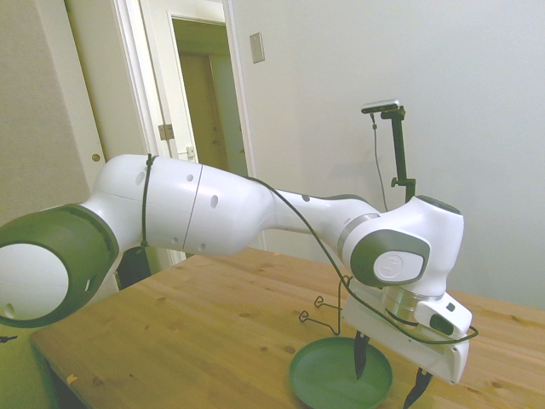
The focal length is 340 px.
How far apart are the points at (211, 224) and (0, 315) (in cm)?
19.8
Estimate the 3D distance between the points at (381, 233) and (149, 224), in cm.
28.2
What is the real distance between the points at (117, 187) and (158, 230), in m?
0.06
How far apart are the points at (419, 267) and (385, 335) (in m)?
0.17
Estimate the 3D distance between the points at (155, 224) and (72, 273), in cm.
8.9
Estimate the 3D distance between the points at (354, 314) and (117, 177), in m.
0.44
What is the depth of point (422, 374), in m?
0.52
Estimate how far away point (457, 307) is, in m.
0.50
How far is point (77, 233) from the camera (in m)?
0.31
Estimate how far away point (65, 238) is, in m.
0.30
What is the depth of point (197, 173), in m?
0.38
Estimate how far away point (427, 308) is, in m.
0.48
